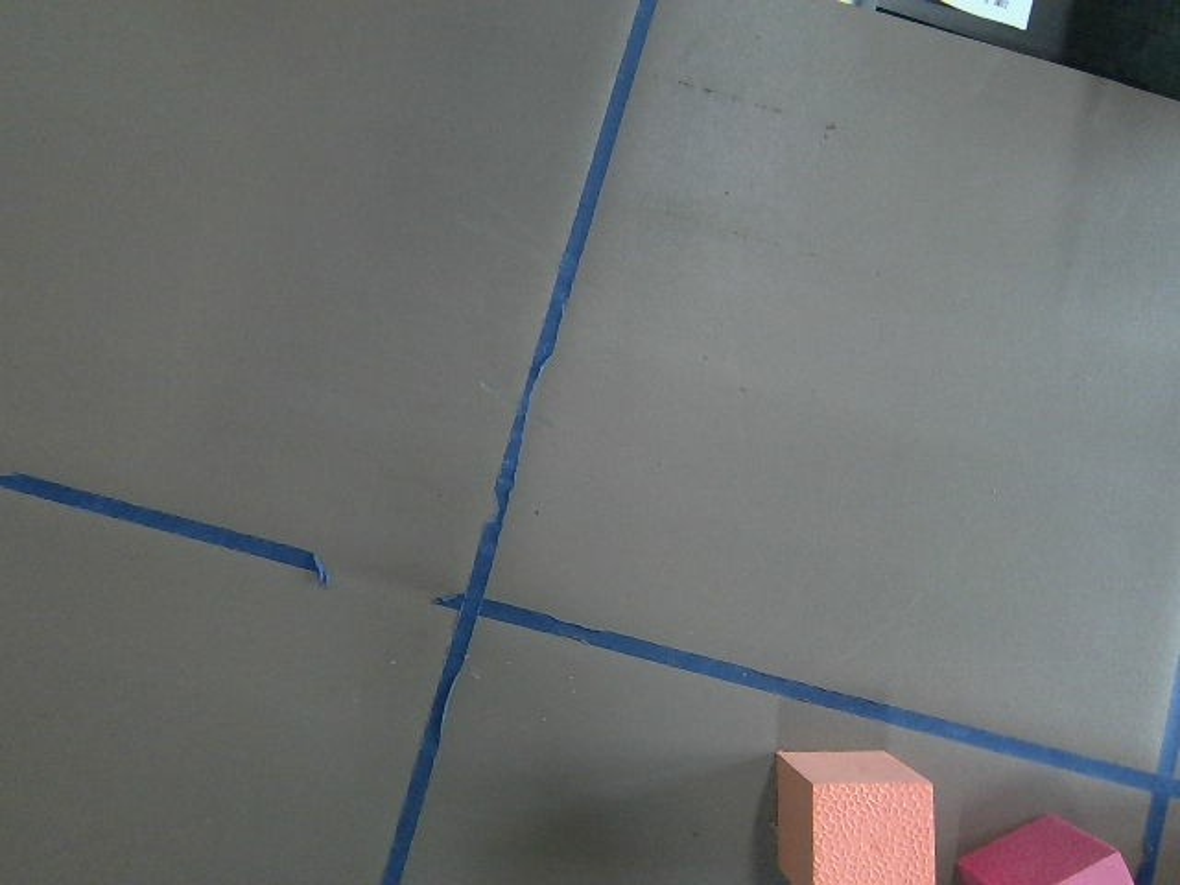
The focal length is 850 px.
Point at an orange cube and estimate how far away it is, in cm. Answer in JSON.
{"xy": [854, 810], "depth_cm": 40.3}
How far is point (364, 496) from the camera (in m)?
0.466
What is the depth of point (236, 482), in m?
0.464
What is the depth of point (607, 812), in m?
0.456
